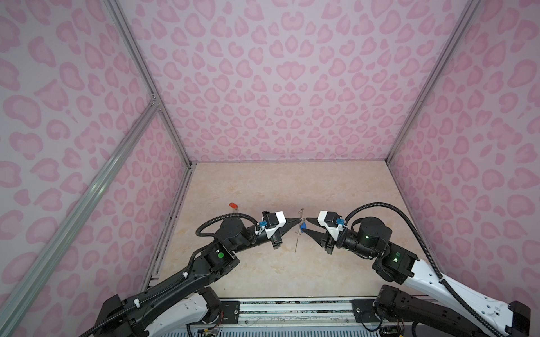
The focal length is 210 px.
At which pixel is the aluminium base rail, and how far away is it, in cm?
(328, 312), 76.2 cm
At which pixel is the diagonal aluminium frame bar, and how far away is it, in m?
(153, 107), 0.900 m
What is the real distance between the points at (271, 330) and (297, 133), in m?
0.867
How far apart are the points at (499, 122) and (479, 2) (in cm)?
39.6
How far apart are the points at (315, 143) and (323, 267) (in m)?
0.645
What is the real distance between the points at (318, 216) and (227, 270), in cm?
27.7
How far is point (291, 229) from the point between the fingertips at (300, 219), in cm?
4.3
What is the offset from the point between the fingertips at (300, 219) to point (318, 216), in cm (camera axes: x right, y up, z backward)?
4.1, 2.0, 6.2
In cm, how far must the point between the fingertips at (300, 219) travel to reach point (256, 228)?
15.6
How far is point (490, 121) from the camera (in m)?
0.683
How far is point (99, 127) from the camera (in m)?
0.670
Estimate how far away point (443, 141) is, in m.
0.876
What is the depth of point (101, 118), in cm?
67.9
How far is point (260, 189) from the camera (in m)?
1.103
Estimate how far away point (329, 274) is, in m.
0.836
